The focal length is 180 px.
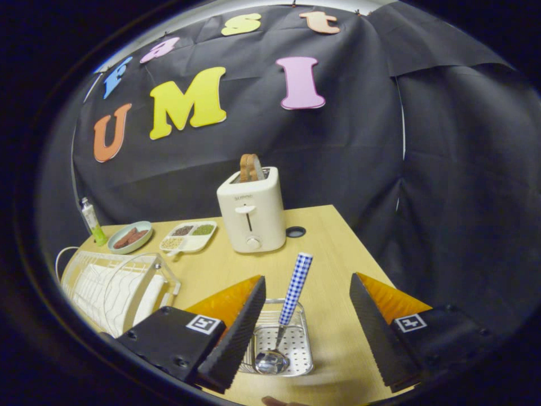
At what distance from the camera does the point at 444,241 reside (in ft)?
1.280

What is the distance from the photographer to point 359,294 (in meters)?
0.103

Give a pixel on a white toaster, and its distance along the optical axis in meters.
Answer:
[252, 210], 0.332 meters

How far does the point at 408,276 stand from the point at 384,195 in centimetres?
46.1

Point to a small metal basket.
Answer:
(304, 361)

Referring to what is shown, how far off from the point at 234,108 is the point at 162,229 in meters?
0.557

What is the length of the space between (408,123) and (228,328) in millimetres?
827

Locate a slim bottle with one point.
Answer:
[92,221]

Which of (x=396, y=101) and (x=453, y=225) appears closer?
(x=453, y=225)

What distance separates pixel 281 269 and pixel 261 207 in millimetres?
139

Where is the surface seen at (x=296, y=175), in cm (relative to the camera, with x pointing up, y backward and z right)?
(11.8, -65.7, 9.4)

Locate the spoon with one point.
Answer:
(288, 316)

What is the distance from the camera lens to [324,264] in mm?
315

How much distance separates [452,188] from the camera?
0.351 meters

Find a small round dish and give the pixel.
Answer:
[131, 237]

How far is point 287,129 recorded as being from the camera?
0.601 m

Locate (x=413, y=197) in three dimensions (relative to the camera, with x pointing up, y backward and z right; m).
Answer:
(0.032, -0.555, 0.560)

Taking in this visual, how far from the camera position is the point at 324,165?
64.2 cm

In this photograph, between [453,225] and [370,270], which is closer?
[370,270]

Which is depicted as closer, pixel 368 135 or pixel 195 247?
pixel 195 247

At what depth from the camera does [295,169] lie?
650mm

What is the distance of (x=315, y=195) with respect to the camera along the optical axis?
68.1cm

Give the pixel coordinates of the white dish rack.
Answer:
[106, 285]
